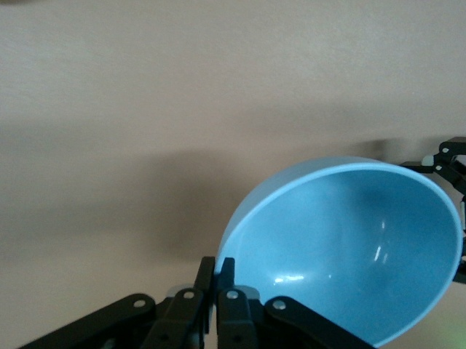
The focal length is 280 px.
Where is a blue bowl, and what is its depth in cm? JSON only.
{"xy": [352, 236], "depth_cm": 19.5}
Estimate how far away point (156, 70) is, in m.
0.27
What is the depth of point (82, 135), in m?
0.28
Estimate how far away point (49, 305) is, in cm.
33.3
